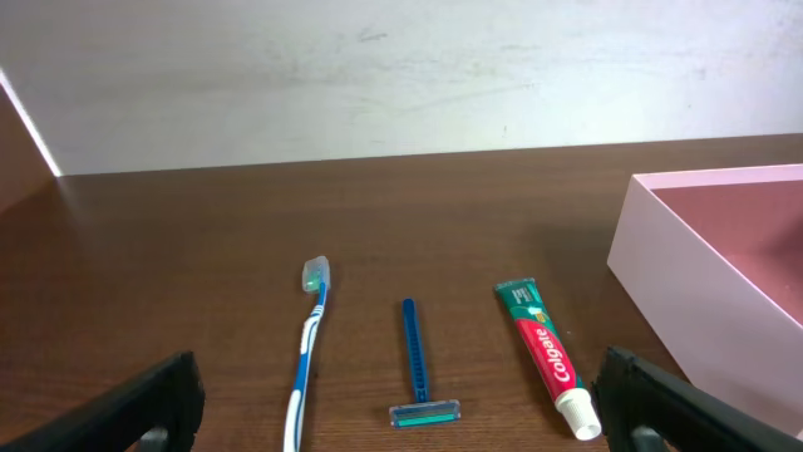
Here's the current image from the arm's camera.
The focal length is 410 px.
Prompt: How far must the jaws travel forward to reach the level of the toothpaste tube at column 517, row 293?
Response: 8.4 in

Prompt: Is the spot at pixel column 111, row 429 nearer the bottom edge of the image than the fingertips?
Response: Yes

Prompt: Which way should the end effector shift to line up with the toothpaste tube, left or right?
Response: Right

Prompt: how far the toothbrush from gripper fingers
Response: 11.5 in

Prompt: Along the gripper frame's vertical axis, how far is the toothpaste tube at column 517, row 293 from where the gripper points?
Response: 5.1 in down

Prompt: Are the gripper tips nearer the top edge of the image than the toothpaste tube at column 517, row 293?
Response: No

